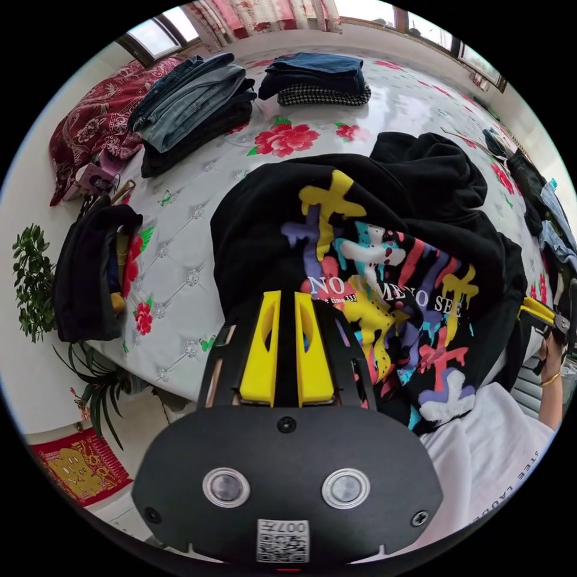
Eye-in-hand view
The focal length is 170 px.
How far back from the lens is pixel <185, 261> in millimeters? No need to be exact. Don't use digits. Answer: Three hundred eighty-two millimetres
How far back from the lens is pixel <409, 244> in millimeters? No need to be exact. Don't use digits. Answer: Two hundred forty-three millimetres
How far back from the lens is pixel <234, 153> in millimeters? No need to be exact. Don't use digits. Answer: Three hundred ninety-four millimetres
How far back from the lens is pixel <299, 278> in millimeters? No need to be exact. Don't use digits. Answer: Two hundred sixty-seven millimetres
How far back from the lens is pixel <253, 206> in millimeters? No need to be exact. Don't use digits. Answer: Two hundred forty-nine millimetres
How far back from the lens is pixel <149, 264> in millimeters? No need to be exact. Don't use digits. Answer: Four hundred ten millimetres
